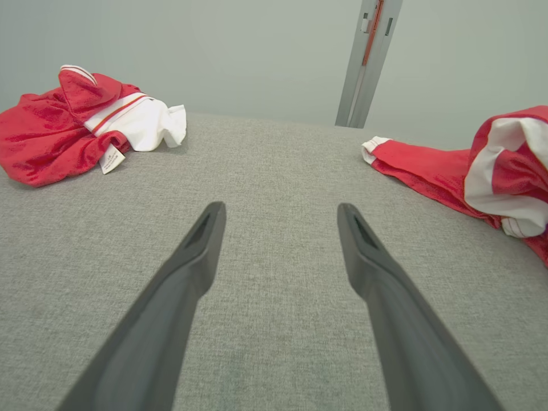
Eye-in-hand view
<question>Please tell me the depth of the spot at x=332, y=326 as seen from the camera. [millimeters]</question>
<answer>176 mm</answer>
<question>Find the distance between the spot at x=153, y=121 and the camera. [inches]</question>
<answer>12.6 in</answer>
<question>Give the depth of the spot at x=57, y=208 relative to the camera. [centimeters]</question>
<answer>23.4 cm</answer>
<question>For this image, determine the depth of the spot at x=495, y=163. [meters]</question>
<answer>0.221 m</answer>
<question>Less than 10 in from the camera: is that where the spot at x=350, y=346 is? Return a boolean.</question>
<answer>True</answer>
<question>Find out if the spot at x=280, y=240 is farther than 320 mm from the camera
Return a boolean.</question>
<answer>False</answer>
